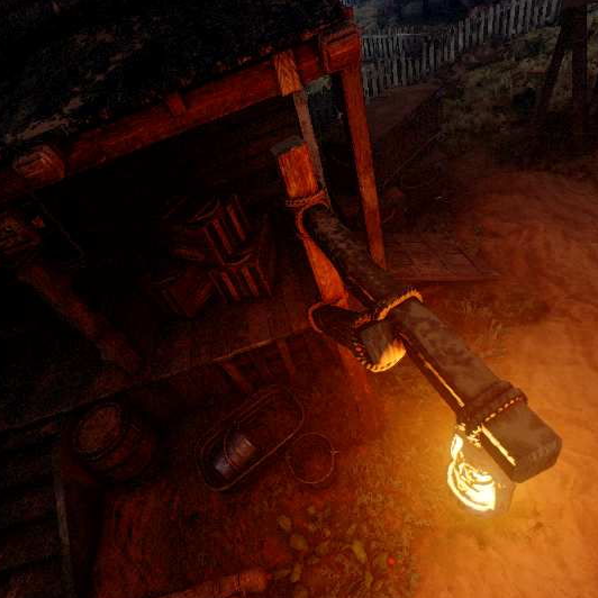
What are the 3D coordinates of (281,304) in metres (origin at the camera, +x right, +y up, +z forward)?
(-0.23, -0.05, 4.45)

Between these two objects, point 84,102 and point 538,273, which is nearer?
point 84,102

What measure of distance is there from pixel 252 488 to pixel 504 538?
2.41 meters

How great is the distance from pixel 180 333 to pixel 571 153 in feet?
24.1

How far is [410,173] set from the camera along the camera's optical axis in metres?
6.19

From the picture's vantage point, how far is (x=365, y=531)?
11.4 feet

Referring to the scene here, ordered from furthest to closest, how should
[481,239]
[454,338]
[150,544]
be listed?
[481,239] → [150,544] → [454,338]

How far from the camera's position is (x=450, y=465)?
5.14 feet

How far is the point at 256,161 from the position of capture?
4.67m

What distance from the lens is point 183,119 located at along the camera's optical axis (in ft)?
7.56

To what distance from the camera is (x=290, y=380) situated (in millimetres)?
4786

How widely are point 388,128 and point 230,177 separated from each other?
8.19ft

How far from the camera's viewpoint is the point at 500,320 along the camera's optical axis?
4.52 m

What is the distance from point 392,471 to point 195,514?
221 centimetres

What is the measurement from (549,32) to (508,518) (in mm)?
13516

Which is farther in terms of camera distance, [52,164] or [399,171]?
[399,171]

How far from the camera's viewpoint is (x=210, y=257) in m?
4.18

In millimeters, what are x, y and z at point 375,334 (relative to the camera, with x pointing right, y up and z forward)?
(276, -126, 1336)

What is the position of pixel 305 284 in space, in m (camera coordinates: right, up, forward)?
(0.07, 0.19, 4.57)

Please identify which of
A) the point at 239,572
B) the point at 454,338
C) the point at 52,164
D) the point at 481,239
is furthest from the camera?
the point at 481,239

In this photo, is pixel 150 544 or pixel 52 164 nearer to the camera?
pixel 52 164

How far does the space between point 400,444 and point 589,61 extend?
32.8ft

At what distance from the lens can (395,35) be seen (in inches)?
472
